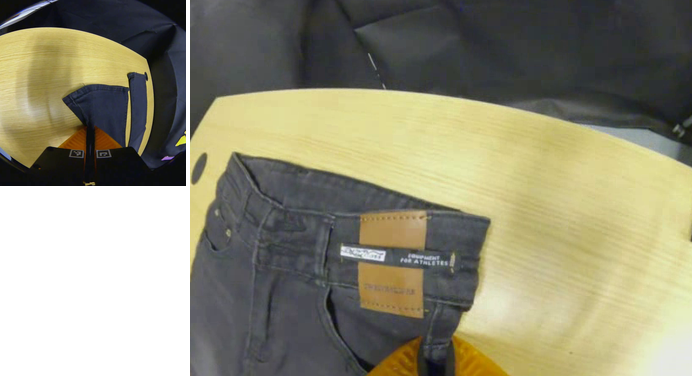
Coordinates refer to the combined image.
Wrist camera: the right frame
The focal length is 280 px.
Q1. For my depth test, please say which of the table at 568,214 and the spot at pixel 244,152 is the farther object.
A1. The spot at pixel 244,152.

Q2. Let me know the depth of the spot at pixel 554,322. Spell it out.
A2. Thirteen centimetres.

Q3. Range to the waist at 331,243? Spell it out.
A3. Sixteen centimetres.

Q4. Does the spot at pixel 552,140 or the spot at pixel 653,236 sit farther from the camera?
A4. The spot at pixel 552,140.

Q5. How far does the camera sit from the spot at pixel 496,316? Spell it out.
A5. Fourteen centimetres.

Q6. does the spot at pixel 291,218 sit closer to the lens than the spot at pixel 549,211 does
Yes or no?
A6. No.

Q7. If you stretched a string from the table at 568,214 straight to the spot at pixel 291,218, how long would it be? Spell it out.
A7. Nineteen centimetres.

